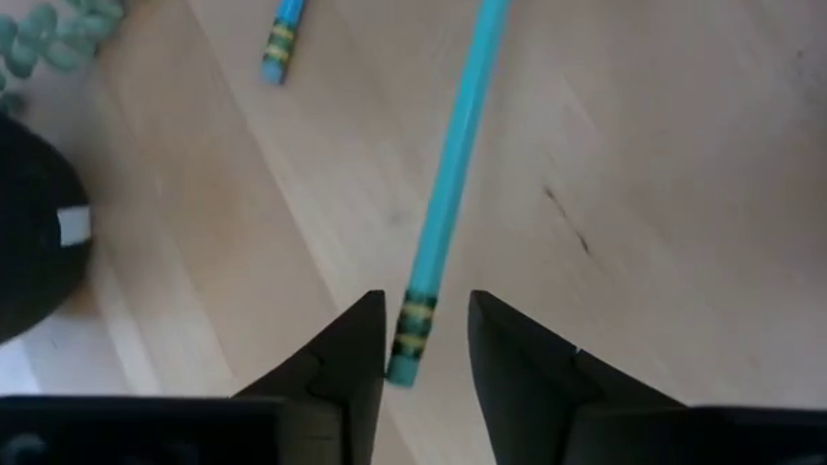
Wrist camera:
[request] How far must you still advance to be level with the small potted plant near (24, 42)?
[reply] 0.08 m.
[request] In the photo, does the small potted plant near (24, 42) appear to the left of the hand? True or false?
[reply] True.
